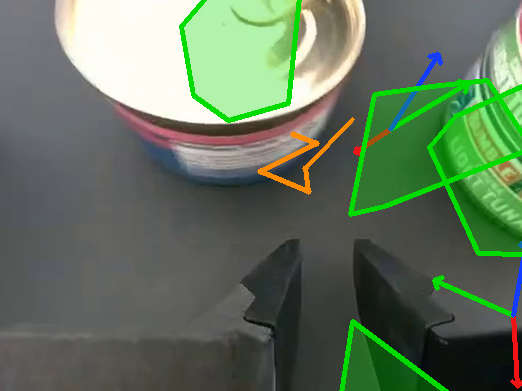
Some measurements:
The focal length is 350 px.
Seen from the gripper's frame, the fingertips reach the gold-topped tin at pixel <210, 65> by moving 0.032 m to the left, 0.057 m up and 0.000 m forward.
